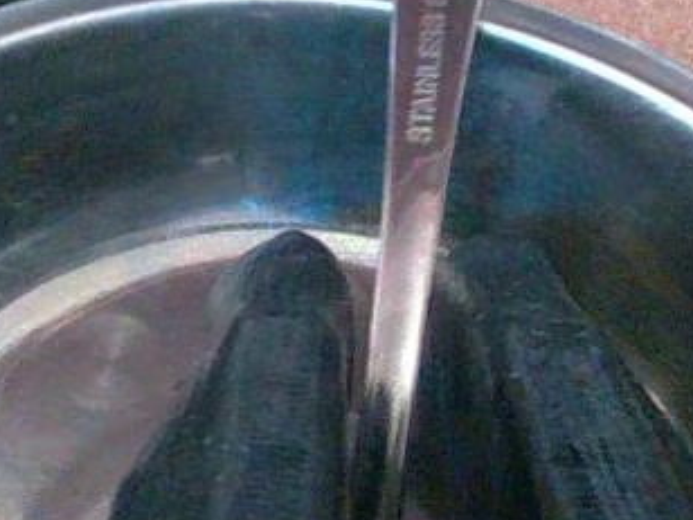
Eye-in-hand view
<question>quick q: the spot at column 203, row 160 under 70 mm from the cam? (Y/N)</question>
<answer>N.</answer>
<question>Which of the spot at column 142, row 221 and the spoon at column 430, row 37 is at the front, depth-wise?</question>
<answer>The spoon at column 430, row 37.</answer>
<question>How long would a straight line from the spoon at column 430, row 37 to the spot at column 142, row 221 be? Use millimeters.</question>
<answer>66 mm.</answer>
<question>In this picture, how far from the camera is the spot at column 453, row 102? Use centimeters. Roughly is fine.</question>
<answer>9 cm.</answer>
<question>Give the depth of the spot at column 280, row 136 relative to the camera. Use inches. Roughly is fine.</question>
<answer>5 in.</answer>
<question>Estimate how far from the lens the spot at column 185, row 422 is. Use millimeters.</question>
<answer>70 mm.</answer>
